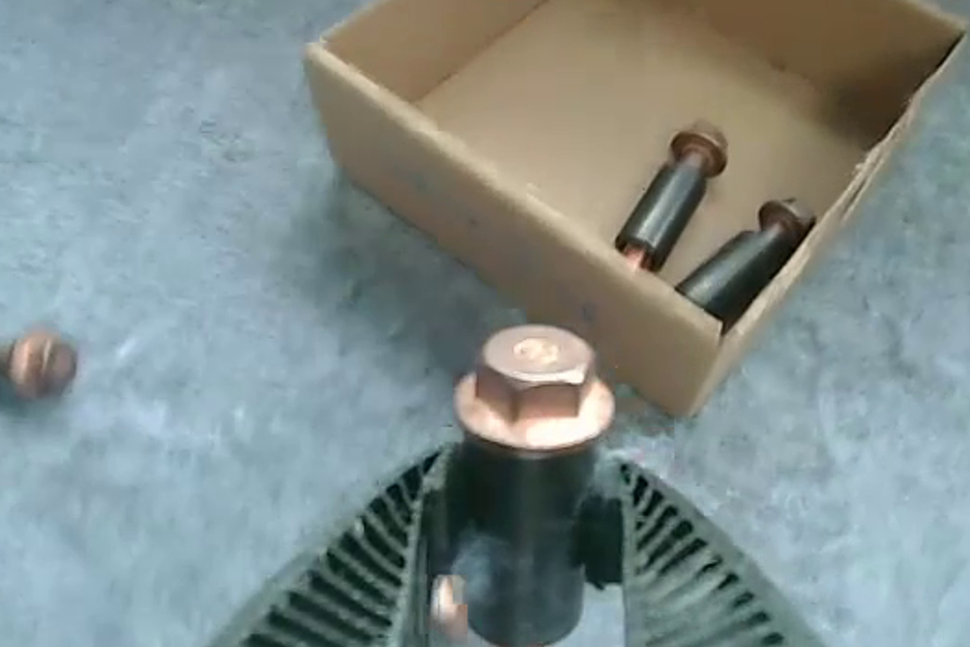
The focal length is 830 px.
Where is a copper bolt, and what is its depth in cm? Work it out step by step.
Pixel: (36, 363)
Edge pixels: (16, 341), (27, 397)
Span in pixels = √((27 - 16)² + (397 - 341)²) = 57 px
Actual span ≈ 1.6 cm
Depth = focal length × actual span / span in pixels = 830 × 1.6 / 57 = 23.3 cm
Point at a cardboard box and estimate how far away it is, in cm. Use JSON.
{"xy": [509, 97], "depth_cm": 32.0}
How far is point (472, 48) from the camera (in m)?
0.323
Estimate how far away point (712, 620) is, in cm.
9.0
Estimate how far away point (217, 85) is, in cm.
32.1
